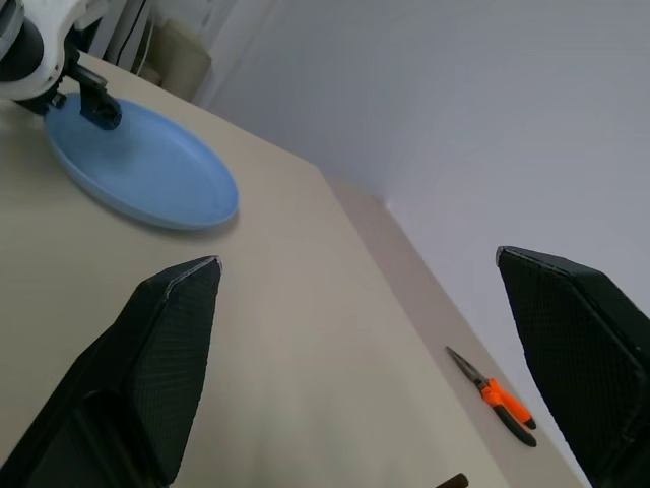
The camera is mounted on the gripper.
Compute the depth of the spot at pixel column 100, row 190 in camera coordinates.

about 31.5 centimeters

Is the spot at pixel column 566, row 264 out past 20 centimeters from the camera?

no

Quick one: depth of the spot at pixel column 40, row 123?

about 35.1 centimeters

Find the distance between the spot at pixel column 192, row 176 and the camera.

about 45.0 centimeters

